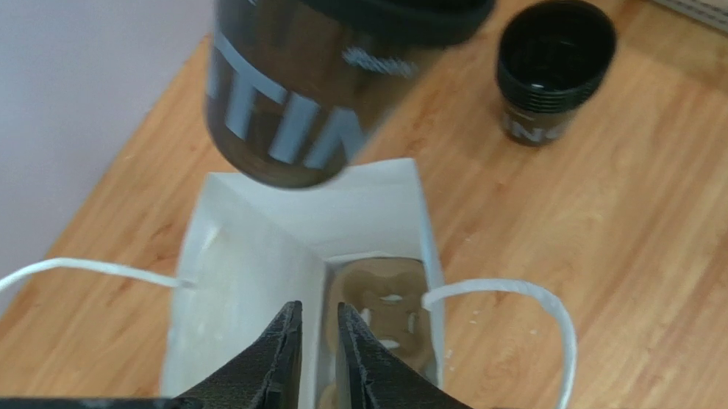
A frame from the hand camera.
The estimated depth of the takeout coffee at <307, 84> from the camera is 135 mm.
